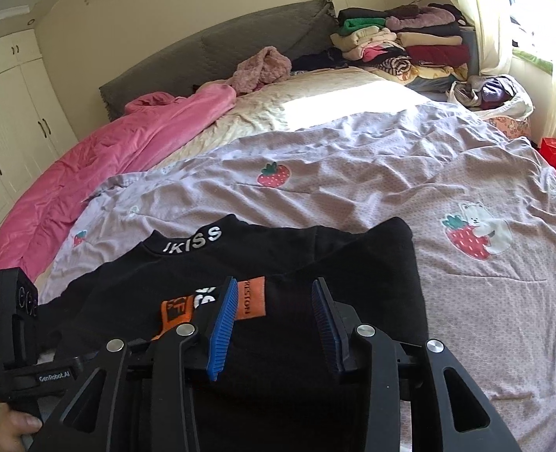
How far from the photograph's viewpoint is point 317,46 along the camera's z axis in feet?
4.72

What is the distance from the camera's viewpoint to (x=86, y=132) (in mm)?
1857

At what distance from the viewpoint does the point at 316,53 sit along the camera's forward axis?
1.47 metres

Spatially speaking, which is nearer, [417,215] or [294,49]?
[417,215]

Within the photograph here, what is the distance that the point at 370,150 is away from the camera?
348mm

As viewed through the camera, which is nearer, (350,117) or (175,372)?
(175,372)

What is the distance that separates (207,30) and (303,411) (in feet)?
7.36

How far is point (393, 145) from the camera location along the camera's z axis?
361mm

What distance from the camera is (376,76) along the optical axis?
0.88 m

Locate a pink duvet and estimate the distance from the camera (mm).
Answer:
(93, 172), 655 mm

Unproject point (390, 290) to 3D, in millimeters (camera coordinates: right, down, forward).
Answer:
(87, 50, 166)

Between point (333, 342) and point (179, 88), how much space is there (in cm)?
211.0

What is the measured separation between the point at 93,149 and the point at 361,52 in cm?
157.2

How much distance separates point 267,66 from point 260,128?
991 mm

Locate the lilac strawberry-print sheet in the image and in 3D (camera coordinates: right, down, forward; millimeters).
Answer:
(394, 187), at (155, -51, 290)

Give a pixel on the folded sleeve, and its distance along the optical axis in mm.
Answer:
[355,273], 193 mm

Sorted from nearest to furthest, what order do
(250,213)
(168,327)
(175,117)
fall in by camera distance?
1. (168,327)
2. (250,213)
3. (175,117)

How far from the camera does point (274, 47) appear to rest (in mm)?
1331

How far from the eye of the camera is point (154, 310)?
0.806 feet

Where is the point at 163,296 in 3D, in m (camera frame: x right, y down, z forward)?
(-0.138, 0.085, 0.258)
